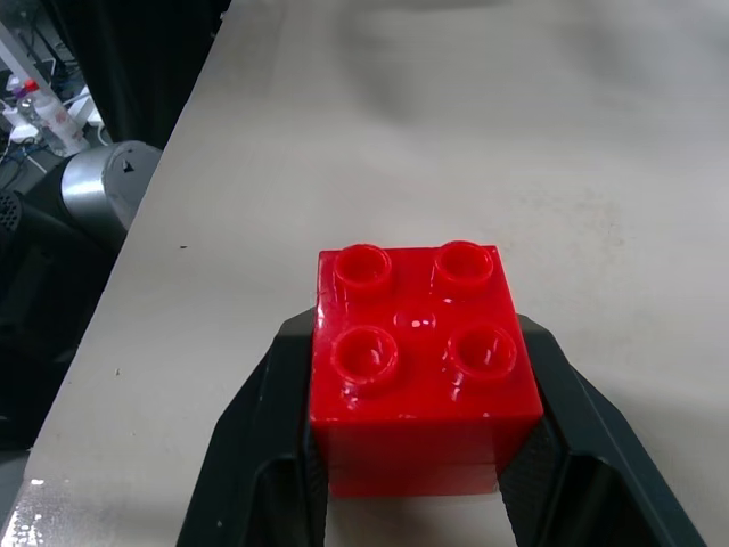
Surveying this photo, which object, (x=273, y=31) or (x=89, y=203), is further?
(x=89, y=203)

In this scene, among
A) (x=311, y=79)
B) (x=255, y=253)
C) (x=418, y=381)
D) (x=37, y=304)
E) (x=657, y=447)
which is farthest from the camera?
(x=37, y=304)

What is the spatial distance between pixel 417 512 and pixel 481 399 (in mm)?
32

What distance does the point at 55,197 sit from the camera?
31.7cm

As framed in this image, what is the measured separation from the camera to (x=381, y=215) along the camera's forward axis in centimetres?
12.9

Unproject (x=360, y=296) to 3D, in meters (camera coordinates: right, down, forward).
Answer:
(0.000, 0.004, 0.073)

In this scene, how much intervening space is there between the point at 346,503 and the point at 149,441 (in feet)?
0.150

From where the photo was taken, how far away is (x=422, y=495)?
8.2cm

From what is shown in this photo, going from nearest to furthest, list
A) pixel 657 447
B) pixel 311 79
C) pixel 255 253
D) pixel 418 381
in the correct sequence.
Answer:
pixel 418 381
pixel 657 447
pixel 255 253
pixel 311 79

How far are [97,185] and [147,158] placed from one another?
0.047m

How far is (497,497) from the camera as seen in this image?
3.15 inches

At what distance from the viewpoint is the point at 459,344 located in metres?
0.065

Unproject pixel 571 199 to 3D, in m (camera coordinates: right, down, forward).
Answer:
(0.062, -0.022, 0.130)

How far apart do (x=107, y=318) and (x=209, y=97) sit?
94 mm

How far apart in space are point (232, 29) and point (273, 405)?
185mm

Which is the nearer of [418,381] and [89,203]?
[418,381]

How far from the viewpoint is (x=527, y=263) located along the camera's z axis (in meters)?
0.118

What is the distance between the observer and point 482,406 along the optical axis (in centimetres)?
6.2

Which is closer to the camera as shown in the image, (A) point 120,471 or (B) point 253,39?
(A) point 120,471

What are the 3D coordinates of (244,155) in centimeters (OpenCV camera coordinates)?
(-3.7, -3.9, 14.8)

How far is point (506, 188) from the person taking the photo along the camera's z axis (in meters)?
0.134

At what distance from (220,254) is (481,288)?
79 mm

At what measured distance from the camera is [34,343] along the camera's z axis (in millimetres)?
254
